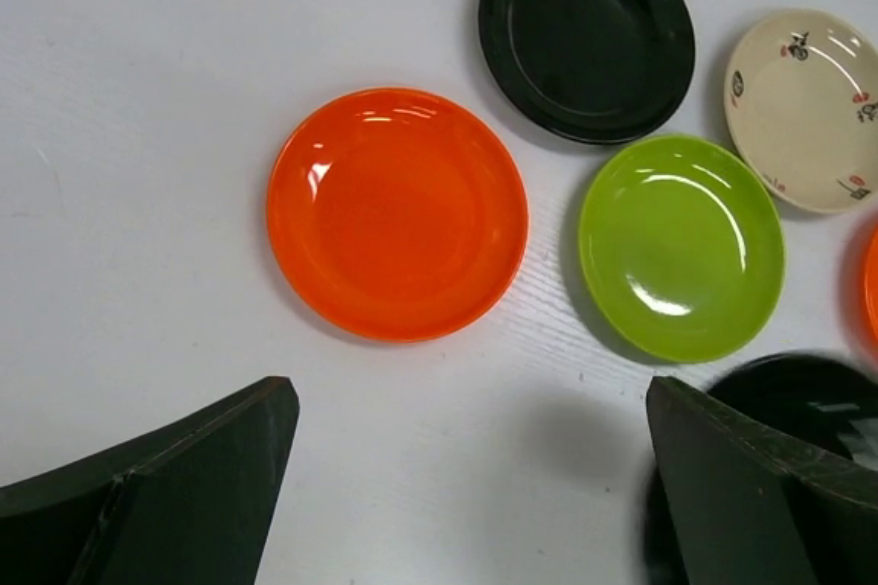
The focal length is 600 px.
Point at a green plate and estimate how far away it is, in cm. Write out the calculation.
Location: (682, 255)
Edges: (682, 137), (682, 361)
Apparent size = 361 - 137 = 224 px
Physical size ≈ 14.9 cm
Depth = focal length * physical size / apparent size = 600 * 14.9 / 224 = 39.9 cm
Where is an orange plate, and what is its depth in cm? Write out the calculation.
Location: (398, 207)
Edges: (267, 214), (528, 214)
Apparent size = 528 - 267 = 261 px
Physical size ≈ 15.1 cm
Depth = focal length * physical size / apparent size = 600 * 15.1 / 261 = 34.7 cm
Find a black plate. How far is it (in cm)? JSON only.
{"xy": [587, 32], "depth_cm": 39.4}
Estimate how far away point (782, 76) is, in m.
0.43
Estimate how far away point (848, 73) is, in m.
0.44
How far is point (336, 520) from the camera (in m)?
0.34
